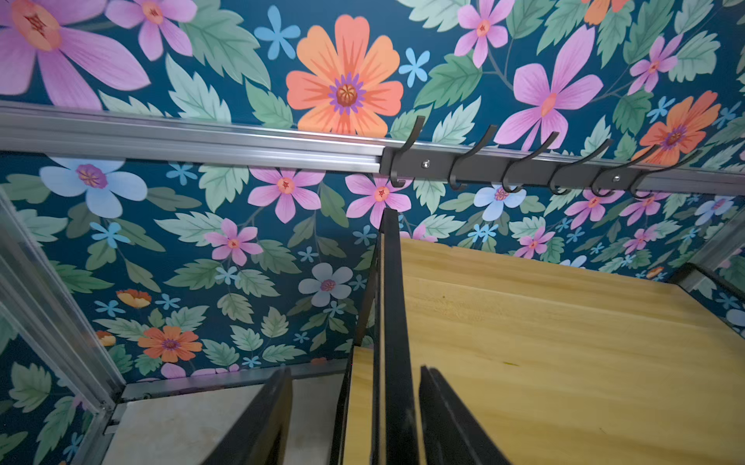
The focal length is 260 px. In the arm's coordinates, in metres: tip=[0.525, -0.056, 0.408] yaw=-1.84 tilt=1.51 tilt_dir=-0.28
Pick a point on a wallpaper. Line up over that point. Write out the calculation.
Wallpaper: at (210, 264)
Where the gripper would land: (345, 443)
Error right in the image ~ -0.183 m
Error up in the image ~ 0.227 m
Image right, in the arm's axes = (cos(yaw), sin(yaw)) = (cos(-1.84), sin(-1.84)) = (-0.266, -0.964)
Image up, in the arm's axes = (-sin(yaw), cos(yaw)) = (0.964, -0.266)
Move = error right * image right + error up * image up = -0.183 * (-0.266, -0.964) + 0.227 * (0.964, -0.266) = (0.268, 0.116) m
Goal = tip + move = (0.525, -0.056) + (0.268, 0.116) = (0.793, 0.060) m
Distance to move = sqrt(0.268**2 + 0.116**2) = 0.292 m
Lined up to begin with (within 0.02 m)? 0.292 >= 0.02, so no
